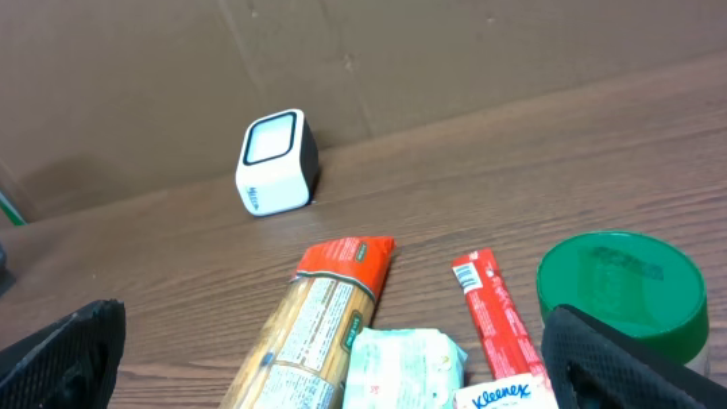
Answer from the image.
The arm brings its fingertips to the red stick packet at 509,348 by translating the gripper 4.1 inches right, 5.6 inches down and 4.9 inches forward.
